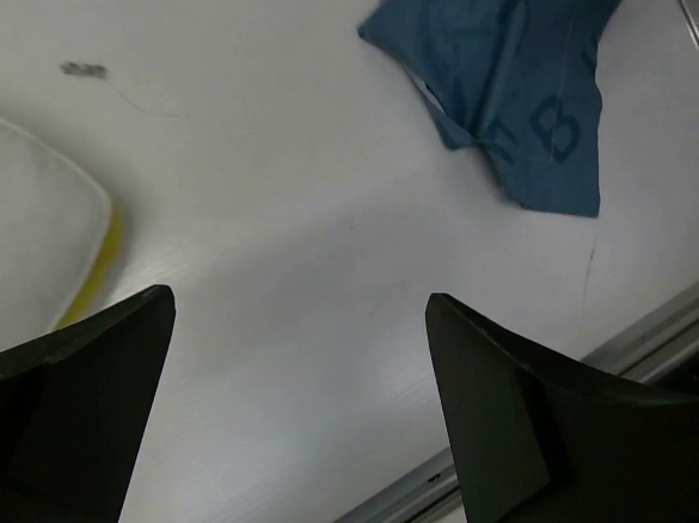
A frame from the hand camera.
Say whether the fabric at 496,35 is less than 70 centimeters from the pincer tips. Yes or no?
yes
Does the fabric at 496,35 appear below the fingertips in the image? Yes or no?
no
